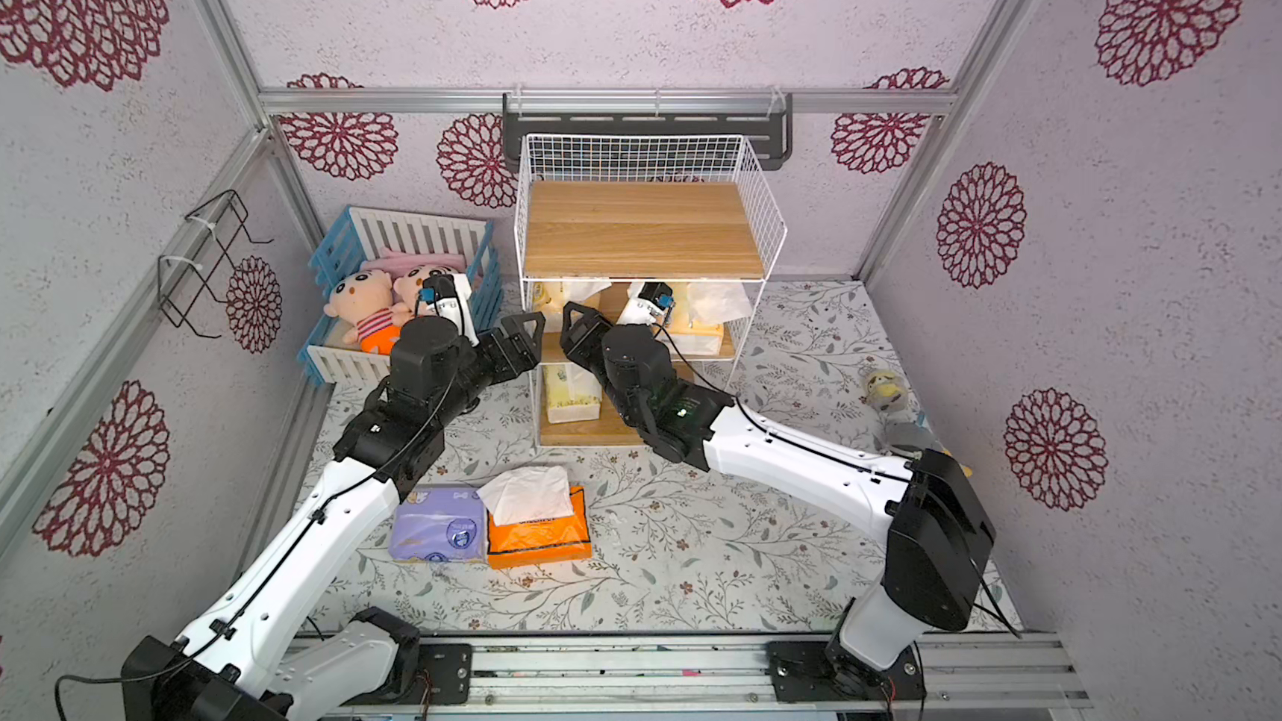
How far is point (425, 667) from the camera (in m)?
0.760
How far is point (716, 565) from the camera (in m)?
0.853
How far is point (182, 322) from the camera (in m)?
0.738
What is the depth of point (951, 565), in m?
0.439
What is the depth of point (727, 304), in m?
0.764
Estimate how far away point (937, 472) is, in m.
0.462
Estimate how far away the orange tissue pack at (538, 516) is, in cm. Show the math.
Edge pixels: (488, 522), (587, 510)
Real span ~ 14.7 cm
Apparent span = sqrt((587 - 488)**2 + (522 - 510)**2) = 100 px
Focal length ~ 560 px
Distance = focal length * real span / apparent span = 560 * 14.7 / 100 = 82.3 cm
